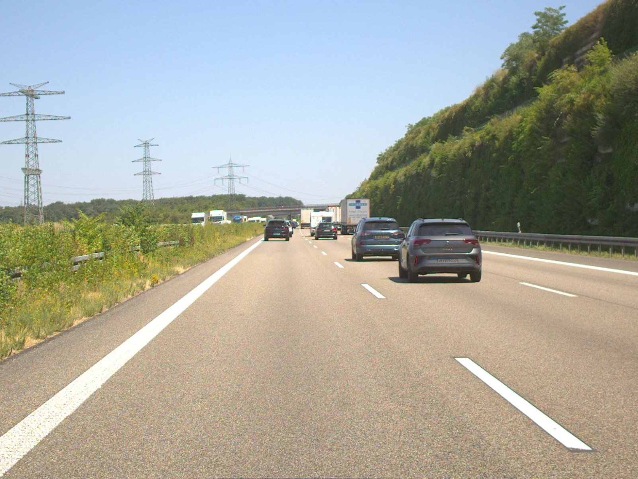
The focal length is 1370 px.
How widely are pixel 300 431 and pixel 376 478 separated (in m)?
1.79

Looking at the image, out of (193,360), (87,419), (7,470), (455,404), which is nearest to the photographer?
(7,470)

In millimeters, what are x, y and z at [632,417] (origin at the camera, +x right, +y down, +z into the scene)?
(2391, 1351, 10479)

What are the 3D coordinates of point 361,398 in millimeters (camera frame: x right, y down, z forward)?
(365, 1348, 11705)

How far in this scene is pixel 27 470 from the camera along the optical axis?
26.8ft

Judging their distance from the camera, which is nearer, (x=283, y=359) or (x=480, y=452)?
(x=480, y=452)

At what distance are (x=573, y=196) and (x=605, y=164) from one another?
3.88 m

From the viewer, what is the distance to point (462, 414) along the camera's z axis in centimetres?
1074

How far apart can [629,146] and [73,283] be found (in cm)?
4818

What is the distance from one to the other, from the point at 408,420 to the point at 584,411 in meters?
1.55

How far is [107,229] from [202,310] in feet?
38.1

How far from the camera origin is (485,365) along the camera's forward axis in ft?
46.8

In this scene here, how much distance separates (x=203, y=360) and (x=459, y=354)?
2.91m

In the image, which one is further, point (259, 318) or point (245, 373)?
point (259, 318)

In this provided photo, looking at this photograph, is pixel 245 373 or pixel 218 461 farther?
pixel 245 373

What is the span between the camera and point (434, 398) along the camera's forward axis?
11.7 meters

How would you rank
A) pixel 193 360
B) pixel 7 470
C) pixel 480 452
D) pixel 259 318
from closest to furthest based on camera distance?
pixel 7 470
pixel 480 452
pixel 193 360
pixel 259 318

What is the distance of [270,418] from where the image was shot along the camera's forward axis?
34.1 ft

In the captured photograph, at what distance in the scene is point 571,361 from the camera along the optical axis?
1471 cm

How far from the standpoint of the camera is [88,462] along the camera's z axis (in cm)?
848

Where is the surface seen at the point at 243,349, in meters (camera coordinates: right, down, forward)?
(-0.88, 1.28, 16.03)

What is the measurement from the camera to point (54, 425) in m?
10.1

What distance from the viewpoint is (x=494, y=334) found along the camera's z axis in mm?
18032
